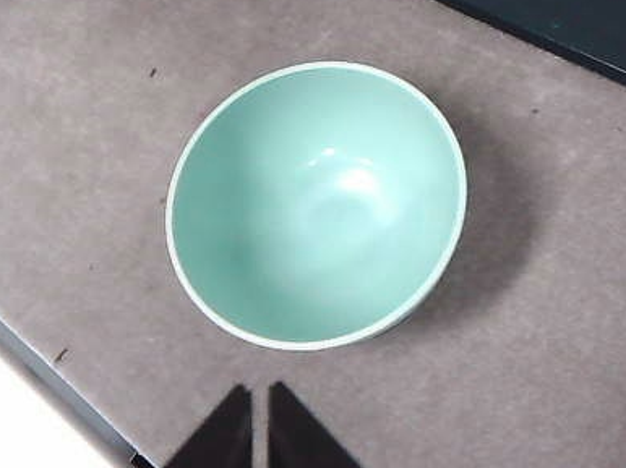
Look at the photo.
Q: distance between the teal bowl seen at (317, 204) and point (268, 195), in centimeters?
2.3 centimeters.
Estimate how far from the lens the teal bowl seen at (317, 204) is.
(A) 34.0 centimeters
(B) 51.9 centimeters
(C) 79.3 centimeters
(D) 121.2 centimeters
A
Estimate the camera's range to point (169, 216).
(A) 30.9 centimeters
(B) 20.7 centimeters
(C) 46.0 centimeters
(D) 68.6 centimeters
A
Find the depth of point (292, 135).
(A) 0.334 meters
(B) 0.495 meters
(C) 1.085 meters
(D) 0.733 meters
A
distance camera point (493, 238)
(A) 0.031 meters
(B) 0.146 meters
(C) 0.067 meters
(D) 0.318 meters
D
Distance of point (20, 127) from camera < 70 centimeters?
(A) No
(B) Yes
B
